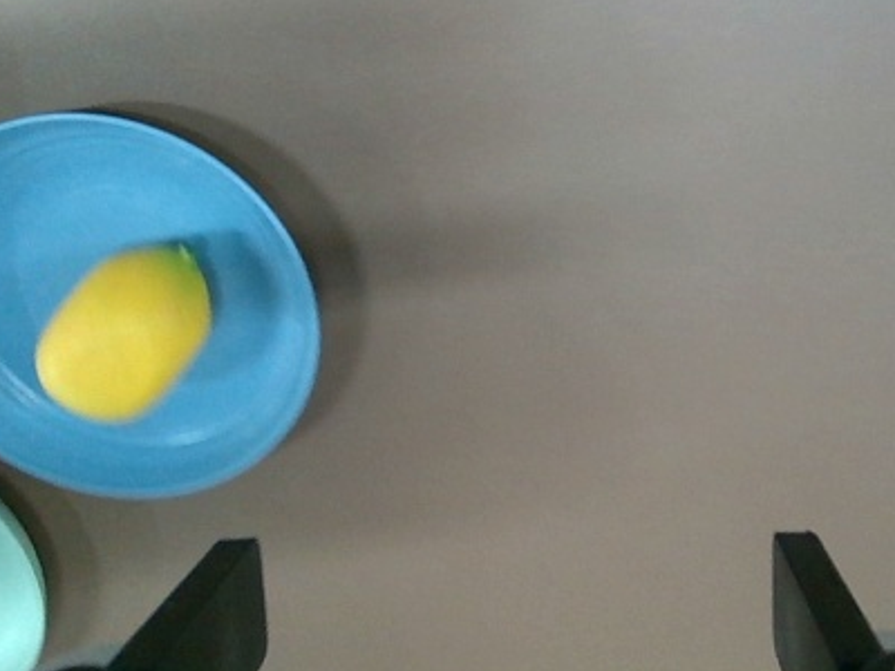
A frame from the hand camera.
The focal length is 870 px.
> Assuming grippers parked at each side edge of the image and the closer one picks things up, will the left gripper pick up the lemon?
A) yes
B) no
A
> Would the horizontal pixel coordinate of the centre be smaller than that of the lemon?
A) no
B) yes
A
